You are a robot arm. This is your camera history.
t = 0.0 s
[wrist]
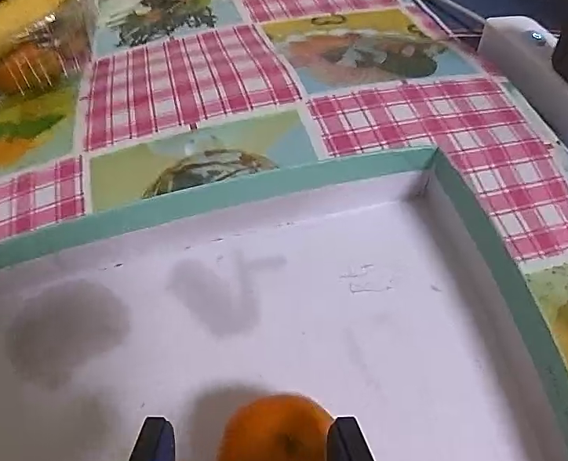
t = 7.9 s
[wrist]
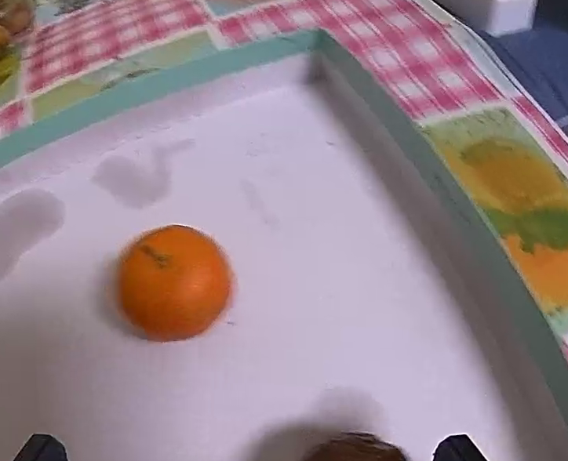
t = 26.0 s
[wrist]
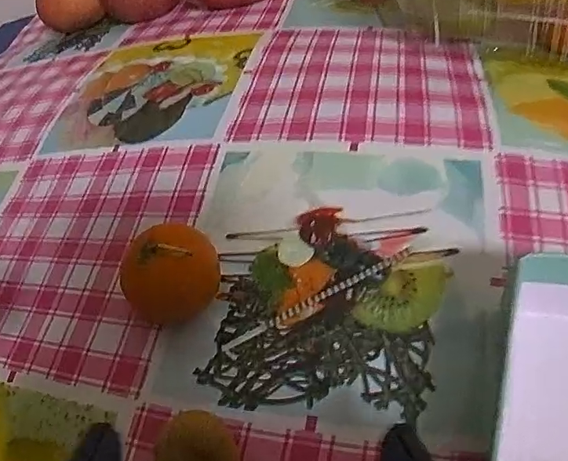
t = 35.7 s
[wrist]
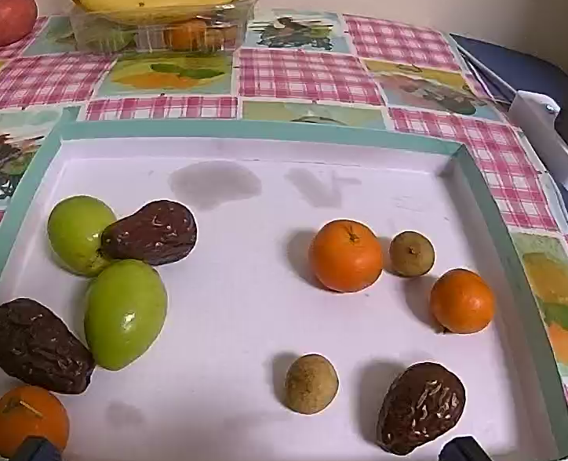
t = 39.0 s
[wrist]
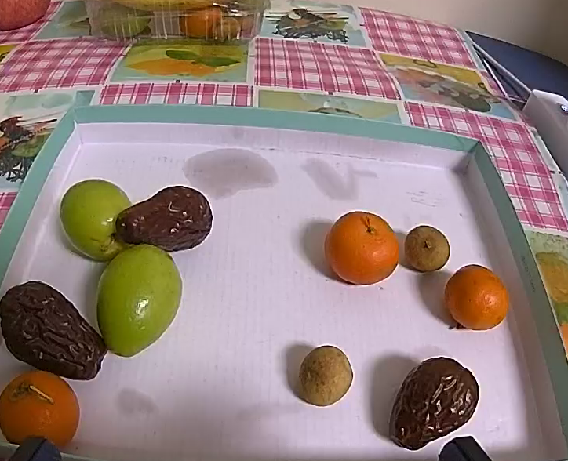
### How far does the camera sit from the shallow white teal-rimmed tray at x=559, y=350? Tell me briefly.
Its depth is about 22 cm.

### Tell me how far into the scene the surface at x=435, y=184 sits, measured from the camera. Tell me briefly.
Close to 33 cm.

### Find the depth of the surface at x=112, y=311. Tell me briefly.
That's 20 cm.

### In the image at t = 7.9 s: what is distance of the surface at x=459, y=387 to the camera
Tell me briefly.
About 15 cm.

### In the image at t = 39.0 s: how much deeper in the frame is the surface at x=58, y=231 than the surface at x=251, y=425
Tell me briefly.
The gap is 6 cm.

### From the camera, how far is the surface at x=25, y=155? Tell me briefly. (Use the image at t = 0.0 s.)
25 cm.

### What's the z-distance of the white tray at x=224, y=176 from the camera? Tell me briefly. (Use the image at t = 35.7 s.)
It's 32 cm away.

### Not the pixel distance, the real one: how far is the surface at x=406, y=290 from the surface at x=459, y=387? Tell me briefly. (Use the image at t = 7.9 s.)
Estimated: 4 cm.

